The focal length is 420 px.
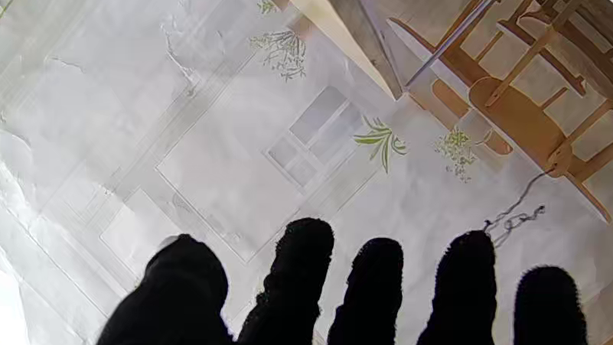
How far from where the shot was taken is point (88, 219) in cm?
74.2

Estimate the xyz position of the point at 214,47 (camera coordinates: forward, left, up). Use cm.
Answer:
(69.6, 14.6, 19.8)

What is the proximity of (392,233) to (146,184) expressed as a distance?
1.359 feet

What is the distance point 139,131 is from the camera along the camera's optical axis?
72.1 centimetres

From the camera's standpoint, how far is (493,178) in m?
0.59

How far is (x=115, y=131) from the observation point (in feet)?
2.40

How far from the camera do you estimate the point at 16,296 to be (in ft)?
2.61

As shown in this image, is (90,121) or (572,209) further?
(90,121)

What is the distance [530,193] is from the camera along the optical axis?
58.5 cm

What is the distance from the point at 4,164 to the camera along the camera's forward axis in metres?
0.79

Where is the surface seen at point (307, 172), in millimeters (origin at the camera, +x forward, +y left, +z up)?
(652, -2, -1)

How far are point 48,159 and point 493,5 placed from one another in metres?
0.78

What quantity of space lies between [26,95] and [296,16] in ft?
1.69

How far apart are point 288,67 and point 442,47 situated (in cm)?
23.0

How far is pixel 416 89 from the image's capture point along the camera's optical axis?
622 mm

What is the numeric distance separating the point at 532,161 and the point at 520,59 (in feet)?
0.48

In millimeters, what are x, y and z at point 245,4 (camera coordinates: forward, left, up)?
(688, 95, 263)

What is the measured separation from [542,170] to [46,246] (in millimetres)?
841

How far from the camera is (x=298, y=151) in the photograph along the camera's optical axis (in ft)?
2.15

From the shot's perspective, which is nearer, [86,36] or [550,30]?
[550,30]

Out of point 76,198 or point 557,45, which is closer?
point 557,45
